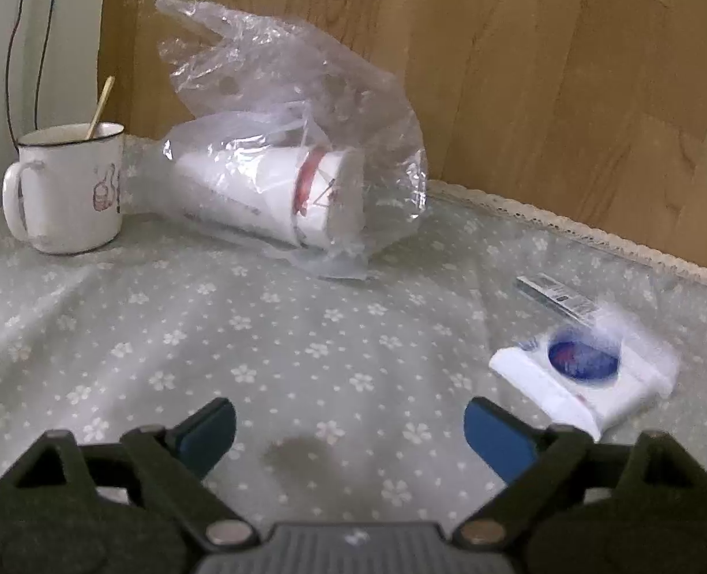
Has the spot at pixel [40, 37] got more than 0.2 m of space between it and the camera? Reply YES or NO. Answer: YES
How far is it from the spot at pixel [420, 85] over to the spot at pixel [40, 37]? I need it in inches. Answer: About 18.0 in, straight-line.
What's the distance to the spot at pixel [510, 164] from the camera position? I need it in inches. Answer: Looks like 14.9 in.
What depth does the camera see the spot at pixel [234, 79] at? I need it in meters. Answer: Maybe 0.304 m.
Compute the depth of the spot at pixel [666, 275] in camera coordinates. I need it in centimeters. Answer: Depth: 38.5 cm.
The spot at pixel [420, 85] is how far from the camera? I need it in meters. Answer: 0.354 m from the camera.
